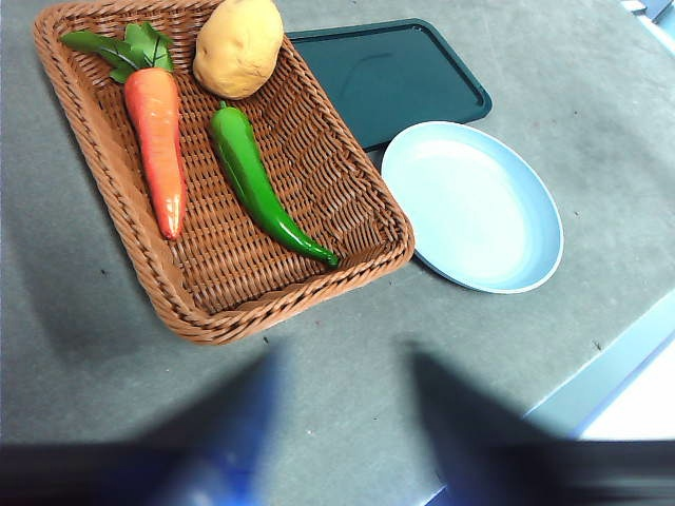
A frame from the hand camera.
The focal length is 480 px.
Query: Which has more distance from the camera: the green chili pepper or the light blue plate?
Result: the light blue plate
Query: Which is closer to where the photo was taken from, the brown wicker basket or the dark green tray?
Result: the brown wicker basket
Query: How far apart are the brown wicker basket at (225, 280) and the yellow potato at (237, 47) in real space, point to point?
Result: roughly 7.4 inches
